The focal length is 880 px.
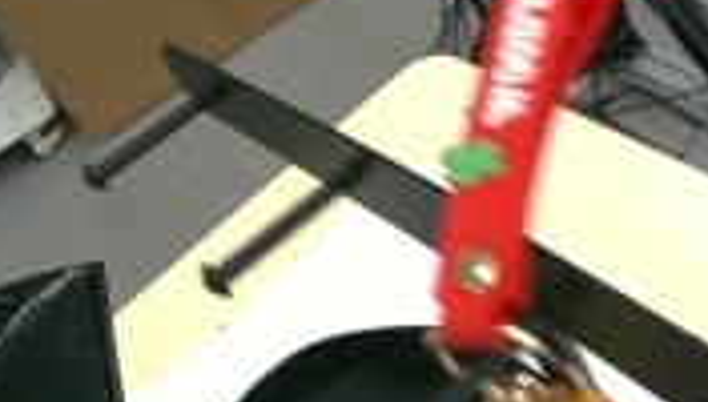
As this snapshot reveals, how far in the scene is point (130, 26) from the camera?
1.79 m

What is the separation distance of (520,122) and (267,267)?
0.33 m

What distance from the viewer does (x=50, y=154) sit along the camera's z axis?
1.92m

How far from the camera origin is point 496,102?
0.568 ft

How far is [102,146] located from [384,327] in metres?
1.59

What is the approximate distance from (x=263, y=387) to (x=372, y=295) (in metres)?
0.08

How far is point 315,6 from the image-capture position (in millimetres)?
1952

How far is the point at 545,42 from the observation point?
7.09 inches

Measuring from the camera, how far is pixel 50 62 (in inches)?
68.81

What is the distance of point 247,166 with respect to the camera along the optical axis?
1641 millimetres

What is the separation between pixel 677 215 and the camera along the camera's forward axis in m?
0.41

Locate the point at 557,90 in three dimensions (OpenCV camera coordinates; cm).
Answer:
(4.1, -2.2, 17.4)

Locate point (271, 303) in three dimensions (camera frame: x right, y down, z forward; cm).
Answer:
(-4.1, 5.3, 45.1)

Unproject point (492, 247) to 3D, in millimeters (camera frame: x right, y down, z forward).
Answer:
(25, 8, 156)

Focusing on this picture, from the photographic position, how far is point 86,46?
1.76 meters
